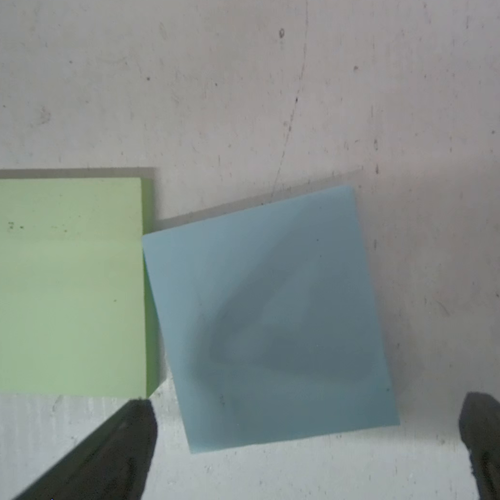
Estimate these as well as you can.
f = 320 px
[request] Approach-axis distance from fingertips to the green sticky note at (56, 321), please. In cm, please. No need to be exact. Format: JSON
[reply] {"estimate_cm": 3}
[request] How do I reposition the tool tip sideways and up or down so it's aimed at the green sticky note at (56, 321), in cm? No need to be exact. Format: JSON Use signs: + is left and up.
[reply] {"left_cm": 9, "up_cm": 0}
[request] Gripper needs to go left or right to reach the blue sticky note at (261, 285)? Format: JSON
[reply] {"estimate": "left"}
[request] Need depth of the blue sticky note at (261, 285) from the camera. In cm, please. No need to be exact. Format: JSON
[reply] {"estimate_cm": 11}
